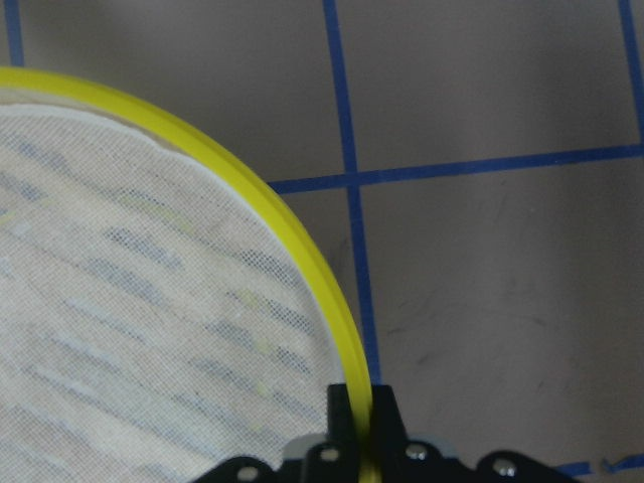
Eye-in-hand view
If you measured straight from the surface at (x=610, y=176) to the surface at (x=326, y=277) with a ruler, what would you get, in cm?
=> 31.7 centimeters
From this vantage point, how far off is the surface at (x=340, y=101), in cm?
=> 35.5 centimeters
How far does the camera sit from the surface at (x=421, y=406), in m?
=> 0.348 meters
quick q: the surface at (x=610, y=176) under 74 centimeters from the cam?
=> Yes
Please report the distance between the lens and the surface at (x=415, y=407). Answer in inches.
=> 13.7 inches
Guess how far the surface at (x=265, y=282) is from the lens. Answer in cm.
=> 16.9 centimeters
